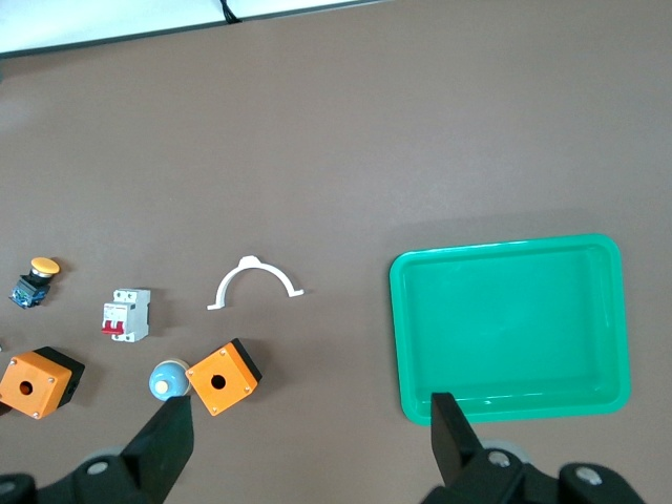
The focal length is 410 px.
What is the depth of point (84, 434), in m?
0.673
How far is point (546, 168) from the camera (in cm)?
60.8
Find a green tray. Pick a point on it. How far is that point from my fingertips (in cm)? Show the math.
Where the fingertips would meet: at (311, 401), depth ≈ 16.4 cm
Green tray: at (511, 326), depth ≈ 61.9 cm
Forward = object depth − fingertip depth = 61.9 − 16.4 = 45.5 cm
Right of the fingertips ≈ 27.6 cm
Down from the fingertips ≈ 5.1 cm
Straight-line distance = √(forward² + right² + down²) = √(45.5² + 27.6² + 5.1²) = 53.5 cm
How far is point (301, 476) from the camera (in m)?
0.652
